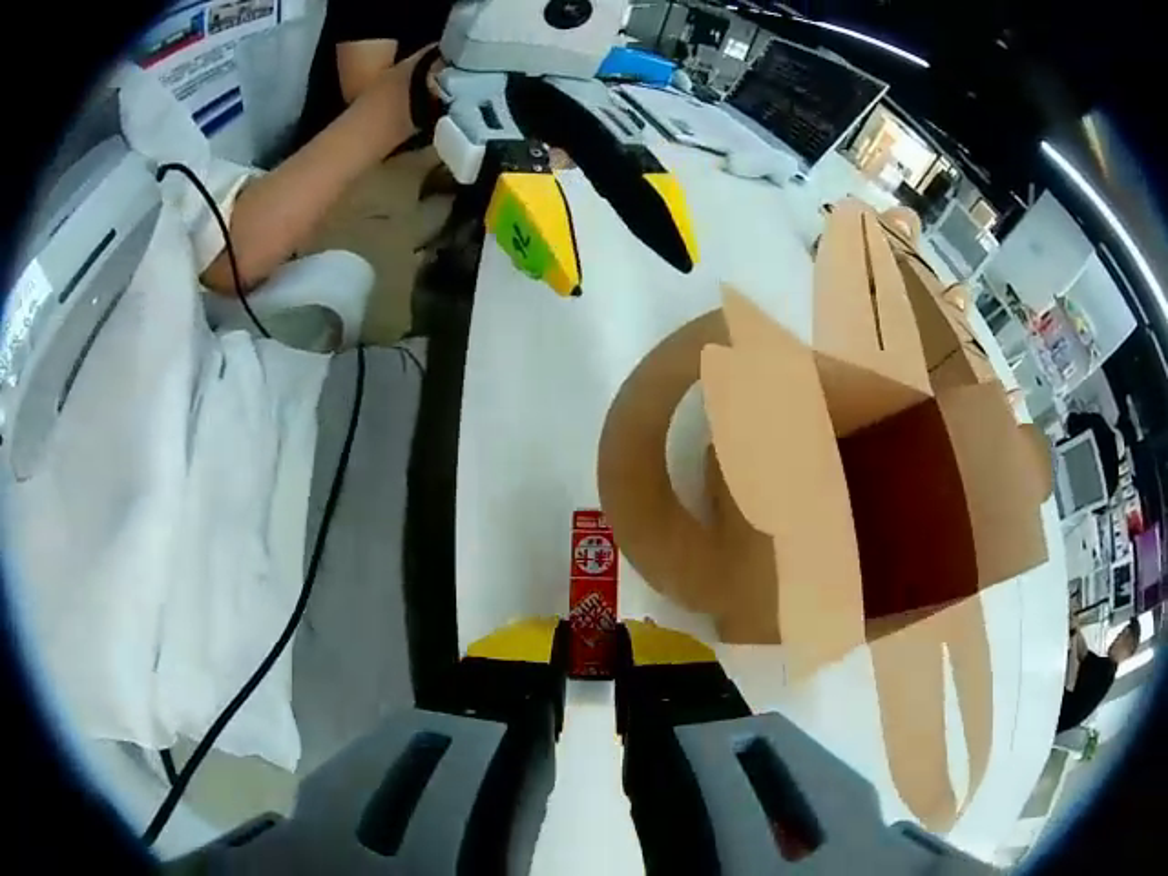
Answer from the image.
Query: To end up at the brown paper box @ (878, 488), should the small red printed carton @ (594, 546) be nudged left or right?
(A) left
(B) right
Result: (B)
Query: From this view, does the small red printed carton @ (594, 546) appear wider than 30 mm?
(A) No
(B) Yes
Result: (A)
